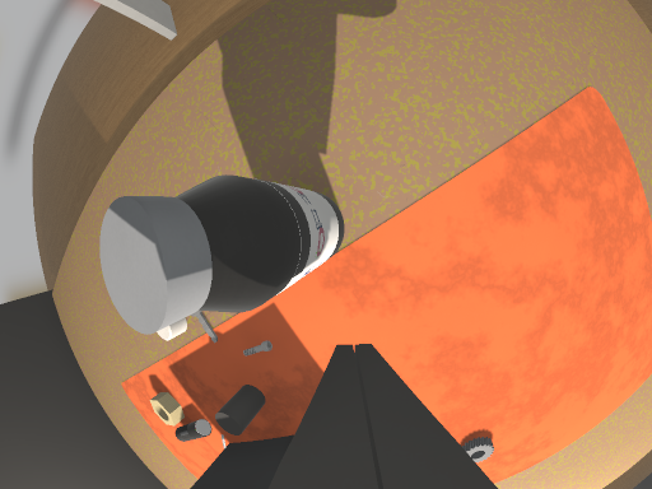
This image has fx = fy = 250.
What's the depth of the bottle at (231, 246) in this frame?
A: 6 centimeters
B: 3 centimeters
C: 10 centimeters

A: 6 centimeters

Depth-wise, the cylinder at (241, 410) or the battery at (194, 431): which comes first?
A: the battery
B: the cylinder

B: the cylinder

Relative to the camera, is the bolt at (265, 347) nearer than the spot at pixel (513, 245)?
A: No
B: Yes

A: No

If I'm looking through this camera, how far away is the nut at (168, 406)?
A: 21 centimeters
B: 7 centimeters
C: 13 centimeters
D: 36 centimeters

A: 21 centimeters

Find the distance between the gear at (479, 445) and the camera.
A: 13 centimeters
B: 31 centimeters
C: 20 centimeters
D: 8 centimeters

A: 13 centimeters

